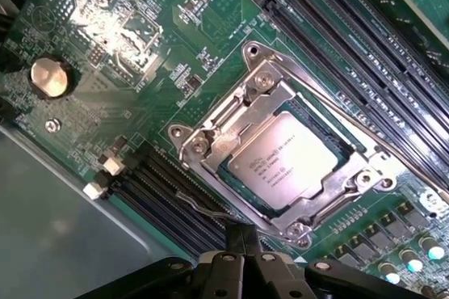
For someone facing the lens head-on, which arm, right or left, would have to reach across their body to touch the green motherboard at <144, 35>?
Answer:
left
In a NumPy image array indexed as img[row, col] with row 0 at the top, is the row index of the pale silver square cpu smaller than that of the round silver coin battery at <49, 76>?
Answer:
no
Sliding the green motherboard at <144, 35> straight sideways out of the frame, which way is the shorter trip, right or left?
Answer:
left
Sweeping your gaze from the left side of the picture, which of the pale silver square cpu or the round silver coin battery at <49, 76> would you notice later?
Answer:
the pale silver square cpu
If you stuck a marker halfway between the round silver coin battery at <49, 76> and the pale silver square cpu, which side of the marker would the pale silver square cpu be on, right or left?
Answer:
right
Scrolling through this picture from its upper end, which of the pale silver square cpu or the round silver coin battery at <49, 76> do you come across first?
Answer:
the round silver coin battery
